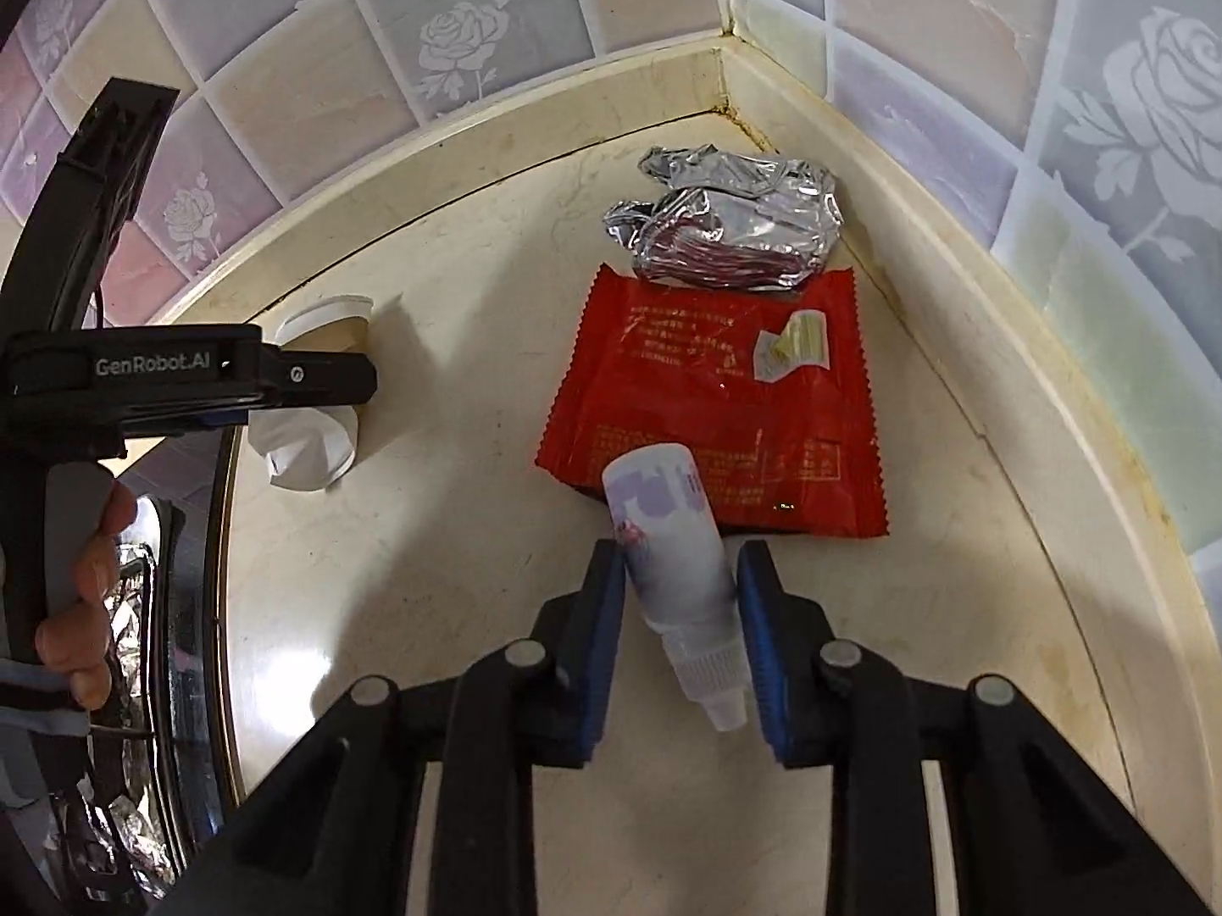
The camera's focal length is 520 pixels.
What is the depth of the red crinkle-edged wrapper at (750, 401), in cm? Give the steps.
True size ≈ 9.2 cm
Edge pixels: (554, 400), (873, 403)
Apparent size = √((873 − 554)² + (403 − 400)²) = 319 px
Depth = focal length × true size / apparent size = 520 × 9.2 / 319 = 15.0 cm
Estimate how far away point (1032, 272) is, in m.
0.107
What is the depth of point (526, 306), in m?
0.197
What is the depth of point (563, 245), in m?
0.211
